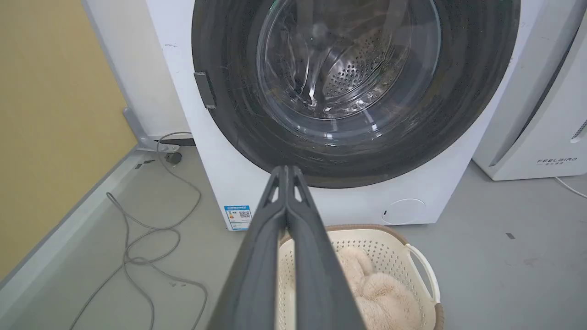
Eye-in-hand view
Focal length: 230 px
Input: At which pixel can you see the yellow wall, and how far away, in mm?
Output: (46, 115), 641mm
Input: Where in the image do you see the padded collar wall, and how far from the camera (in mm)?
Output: not visible
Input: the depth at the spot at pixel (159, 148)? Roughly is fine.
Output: roughly 1058mm
